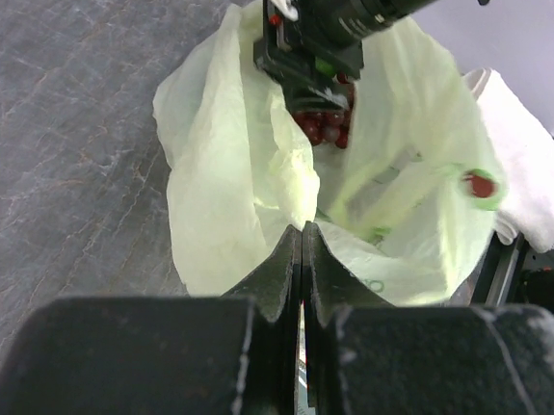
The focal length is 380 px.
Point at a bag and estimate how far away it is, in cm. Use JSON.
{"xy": [221, 186], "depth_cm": 20.7}
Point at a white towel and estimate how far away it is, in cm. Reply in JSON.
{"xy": [534, 210], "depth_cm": 49.5}
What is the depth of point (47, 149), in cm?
32.0
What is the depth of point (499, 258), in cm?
50.6
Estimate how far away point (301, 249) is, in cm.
11.7
